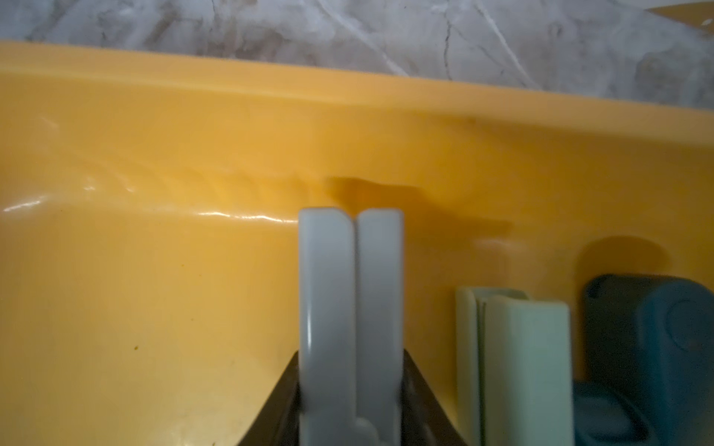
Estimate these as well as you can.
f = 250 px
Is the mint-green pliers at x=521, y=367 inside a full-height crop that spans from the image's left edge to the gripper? No
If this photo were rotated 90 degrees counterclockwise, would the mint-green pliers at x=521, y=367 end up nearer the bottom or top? Top
